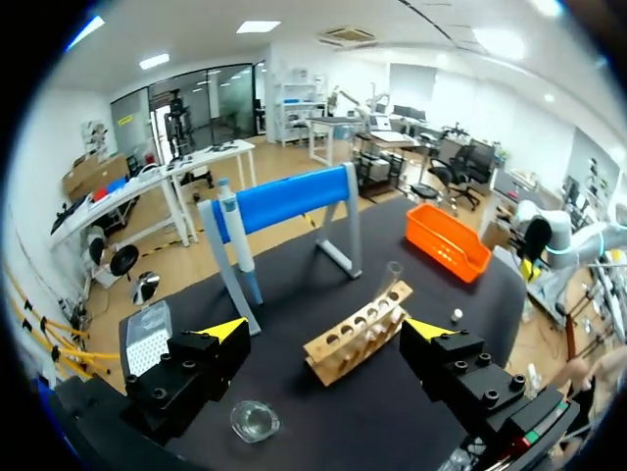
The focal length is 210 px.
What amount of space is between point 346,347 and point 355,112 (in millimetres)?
4073

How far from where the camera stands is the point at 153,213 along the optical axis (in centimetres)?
214.3

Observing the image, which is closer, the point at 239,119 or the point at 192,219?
the point at 192,219

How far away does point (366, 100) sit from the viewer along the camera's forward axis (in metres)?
2.805

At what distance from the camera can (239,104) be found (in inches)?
167.63

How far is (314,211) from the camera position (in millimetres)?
2174

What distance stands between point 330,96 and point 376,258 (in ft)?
9.098

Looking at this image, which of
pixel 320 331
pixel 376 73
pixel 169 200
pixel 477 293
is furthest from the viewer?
pixel 376 73

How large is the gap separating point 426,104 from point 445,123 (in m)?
0.770

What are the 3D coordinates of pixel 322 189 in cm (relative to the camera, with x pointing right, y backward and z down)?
(-0.3, -37.6, -10.3)

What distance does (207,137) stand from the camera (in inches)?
168.68

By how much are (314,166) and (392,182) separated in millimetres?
1257

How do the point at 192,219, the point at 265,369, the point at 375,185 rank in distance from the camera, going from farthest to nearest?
the point at 375,185 > the point at 192,219 > the point at 265,369

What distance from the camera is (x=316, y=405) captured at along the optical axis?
0.293 m

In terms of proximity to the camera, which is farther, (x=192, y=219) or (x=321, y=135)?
(x=321, y=135)

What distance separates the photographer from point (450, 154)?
10.224 feet

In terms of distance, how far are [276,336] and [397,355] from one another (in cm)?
25.4

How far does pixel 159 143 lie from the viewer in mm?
3427

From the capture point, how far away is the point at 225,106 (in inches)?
160.55

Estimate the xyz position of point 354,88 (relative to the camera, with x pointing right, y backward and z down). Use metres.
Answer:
(0.800, -4.383, -4.208)

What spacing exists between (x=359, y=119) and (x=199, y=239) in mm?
3141

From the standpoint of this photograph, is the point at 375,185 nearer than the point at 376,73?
Yes

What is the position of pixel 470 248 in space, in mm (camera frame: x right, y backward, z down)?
(492, -575, 10)
